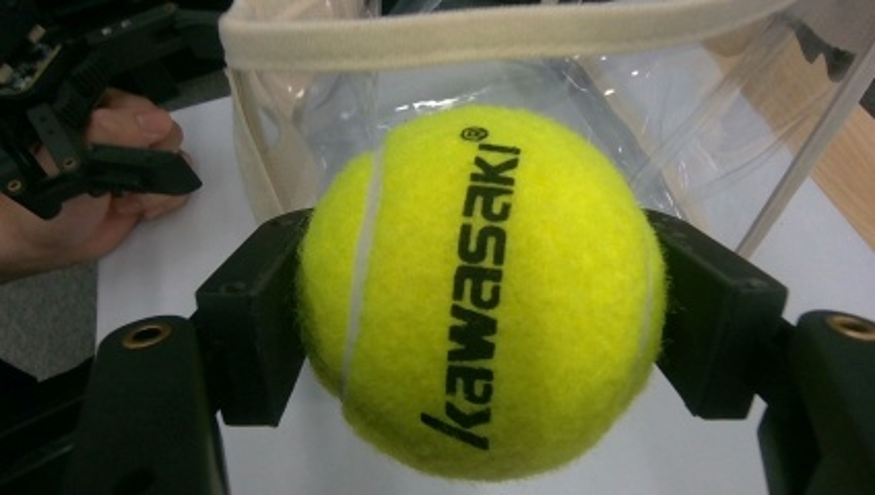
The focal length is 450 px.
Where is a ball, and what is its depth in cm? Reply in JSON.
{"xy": [481, 273], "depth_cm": 6.5}
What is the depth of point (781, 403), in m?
0.068
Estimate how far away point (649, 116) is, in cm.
34.5
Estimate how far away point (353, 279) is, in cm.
7.0
